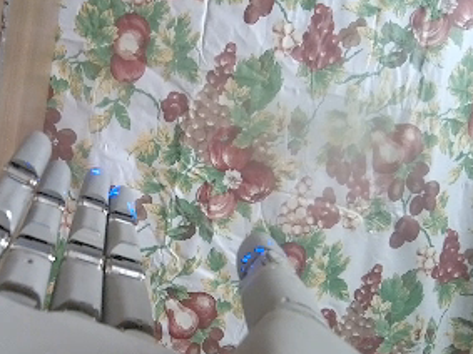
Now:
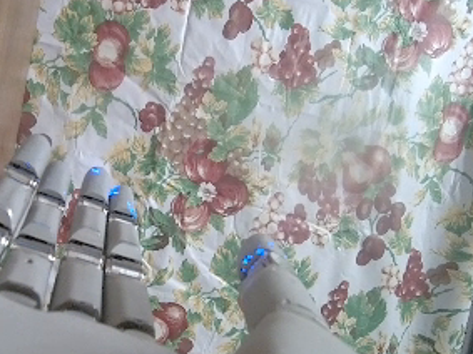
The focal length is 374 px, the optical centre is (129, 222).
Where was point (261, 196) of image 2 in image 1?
[288, 181]
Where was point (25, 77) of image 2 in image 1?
[49, 74]
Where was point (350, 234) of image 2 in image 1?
[382, 216]
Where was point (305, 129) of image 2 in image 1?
[331, 110]
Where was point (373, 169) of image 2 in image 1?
[404, 148]
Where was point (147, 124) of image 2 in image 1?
[170, 114]
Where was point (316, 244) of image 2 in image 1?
[347, 228]
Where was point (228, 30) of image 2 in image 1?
[248, 15]
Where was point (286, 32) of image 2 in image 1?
[309, 13]
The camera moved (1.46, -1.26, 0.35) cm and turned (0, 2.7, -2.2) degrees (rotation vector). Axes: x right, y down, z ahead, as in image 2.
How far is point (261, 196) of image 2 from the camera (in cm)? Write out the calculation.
Match in image 1: (288, 181)
Lens distortion: small
Without the rotation = (288, 181) rotated by (0, -2.7, 2.2) degrees = (269, 187)
Disparity in y = 187 - 196 = -9 px, too small to triangulate
Depth by eye ~ 61.1 cm
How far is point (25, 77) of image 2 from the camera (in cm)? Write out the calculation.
Match in image 1: (49, 74)
Lens distortion: small, but non-square pixels can throw off triangulation
Depth by eye ~ 54.6 cm
